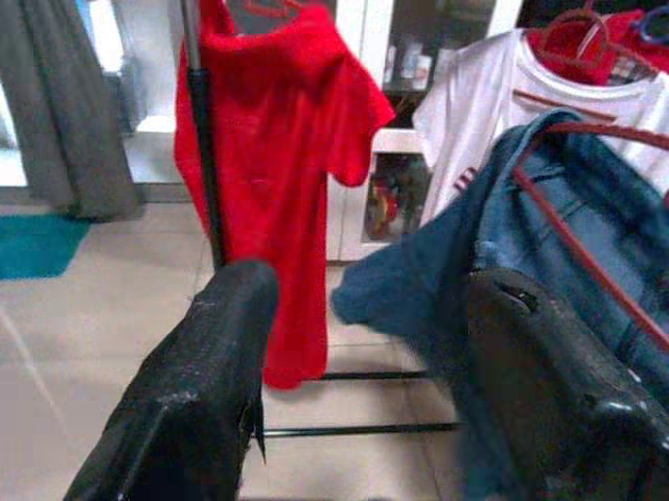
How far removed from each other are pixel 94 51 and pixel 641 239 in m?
1.32

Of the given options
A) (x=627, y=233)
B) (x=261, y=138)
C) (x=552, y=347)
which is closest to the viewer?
(x=552, y=347)

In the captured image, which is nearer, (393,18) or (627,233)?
(627,233)

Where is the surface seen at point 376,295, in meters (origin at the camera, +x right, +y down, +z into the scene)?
(0.044, 0.054, 0.504)

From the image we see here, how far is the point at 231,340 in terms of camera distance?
0.225 ft

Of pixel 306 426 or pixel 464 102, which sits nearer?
pixel 464 102

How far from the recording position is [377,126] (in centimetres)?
43.1

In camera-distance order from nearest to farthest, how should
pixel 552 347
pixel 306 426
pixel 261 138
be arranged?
pixel 552 347 < pixel 261 138 < pixel 306 426

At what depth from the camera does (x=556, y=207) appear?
305mm

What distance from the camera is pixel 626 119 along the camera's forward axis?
1.762ft

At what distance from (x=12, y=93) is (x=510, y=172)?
1308mm

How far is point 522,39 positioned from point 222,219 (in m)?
0.49

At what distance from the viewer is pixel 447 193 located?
2.389ft

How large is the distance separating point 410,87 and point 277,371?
0.77 metres

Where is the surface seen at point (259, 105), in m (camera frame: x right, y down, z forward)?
(-0.097, -0.176, 0.517)

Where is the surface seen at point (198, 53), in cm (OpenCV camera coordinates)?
(-16.2, -22.6, 48.6)

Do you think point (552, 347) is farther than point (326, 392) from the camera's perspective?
No

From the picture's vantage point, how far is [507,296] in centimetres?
8.1

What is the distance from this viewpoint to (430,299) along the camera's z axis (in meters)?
0.42

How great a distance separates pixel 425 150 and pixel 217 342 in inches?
28.12

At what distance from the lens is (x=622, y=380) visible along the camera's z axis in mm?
62

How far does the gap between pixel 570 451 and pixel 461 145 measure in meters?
0.67

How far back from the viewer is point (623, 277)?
0.28 meters
